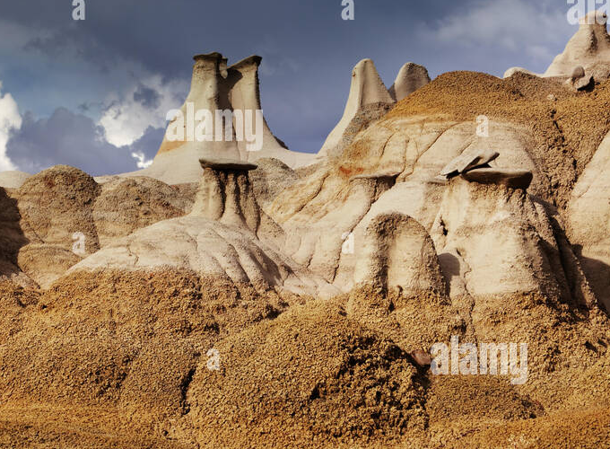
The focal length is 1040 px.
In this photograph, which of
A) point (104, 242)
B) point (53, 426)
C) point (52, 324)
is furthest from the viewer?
point (104, 242)

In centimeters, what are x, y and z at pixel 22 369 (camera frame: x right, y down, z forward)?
(-597, 307, 2168)

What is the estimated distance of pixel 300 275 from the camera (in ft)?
95.3

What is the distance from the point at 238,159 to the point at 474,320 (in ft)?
110

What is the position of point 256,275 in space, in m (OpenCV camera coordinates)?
(-1.26, 1.30, 26.74)

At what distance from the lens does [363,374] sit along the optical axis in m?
20.4

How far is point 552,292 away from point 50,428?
12658 millimetres

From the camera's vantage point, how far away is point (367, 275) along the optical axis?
80.6ft

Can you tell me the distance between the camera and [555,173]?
31.7m

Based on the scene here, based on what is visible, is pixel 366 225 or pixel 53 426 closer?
pixel 53 426

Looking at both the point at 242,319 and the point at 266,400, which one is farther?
the point at 242,319

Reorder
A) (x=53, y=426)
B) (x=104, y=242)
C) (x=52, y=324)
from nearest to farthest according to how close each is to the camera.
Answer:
1. (x=53, y=426)
2. (x=52, y=324)
3. (x=104, y=242)

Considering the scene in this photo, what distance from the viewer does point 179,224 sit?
27882 millimetres

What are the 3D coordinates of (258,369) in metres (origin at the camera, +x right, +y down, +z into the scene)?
(-0.91, 2.83, 20.43)

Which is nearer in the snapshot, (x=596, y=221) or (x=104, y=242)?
(x=596, y=221)

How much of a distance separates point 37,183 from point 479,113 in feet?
50.7

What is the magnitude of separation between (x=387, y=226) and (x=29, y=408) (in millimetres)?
9478

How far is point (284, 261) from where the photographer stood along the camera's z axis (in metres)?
29.1

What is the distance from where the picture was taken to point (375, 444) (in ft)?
63.5

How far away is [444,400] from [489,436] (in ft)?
8.04

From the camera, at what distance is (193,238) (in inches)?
1059

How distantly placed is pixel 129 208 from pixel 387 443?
768 inches

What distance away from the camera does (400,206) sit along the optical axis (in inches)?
1195
